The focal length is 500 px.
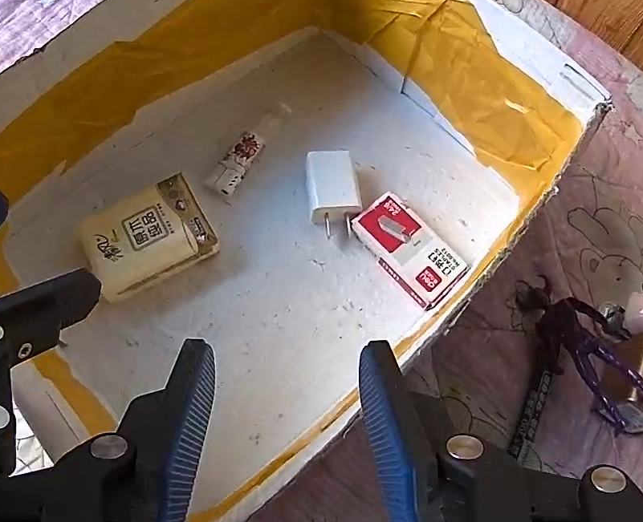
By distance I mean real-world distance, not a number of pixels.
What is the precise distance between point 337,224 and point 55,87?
19.0cm

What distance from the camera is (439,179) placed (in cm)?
33.3

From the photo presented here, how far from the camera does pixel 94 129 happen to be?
0.278m

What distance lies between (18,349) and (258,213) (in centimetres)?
20.9

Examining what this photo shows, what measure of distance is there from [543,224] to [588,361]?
108 mm

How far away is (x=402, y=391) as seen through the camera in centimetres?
10.1

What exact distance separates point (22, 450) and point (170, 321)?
0.403ft

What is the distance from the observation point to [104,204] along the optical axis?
0.300 m

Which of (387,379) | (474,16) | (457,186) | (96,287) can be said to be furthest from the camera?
(457,186)

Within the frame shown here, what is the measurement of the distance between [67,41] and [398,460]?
0.247 m

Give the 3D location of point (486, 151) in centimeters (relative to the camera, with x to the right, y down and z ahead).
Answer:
(11.7, -7.5, 32.8)

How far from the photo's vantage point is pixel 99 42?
0.233 metres

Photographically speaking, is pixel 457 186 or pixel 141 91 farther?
pixel 457 186

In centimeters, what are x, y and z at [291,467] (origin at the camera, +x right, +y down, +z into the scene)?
(-0.9, 6.6, 14.8)

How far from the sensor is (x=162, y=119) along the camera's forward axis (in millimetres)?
320

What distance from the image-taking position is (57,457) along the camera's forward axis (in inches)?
5.38

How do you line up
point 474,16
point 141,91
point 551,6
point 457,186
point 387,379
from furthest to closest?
point 551,6, point 457,186, point 141,91, point 474,16, point 387,379

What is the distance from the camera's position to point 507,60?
0.866 feet

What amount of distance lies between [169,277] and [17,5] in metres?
0.336

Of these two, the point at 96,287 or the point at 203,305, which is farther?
the point at 203,305

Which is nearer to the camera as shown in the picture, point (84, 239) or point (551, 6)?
point (84, 239)

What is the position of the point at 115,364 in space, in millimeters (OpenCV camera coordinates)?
(-118, 62, 265)

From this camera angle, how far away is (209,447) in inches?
10.03
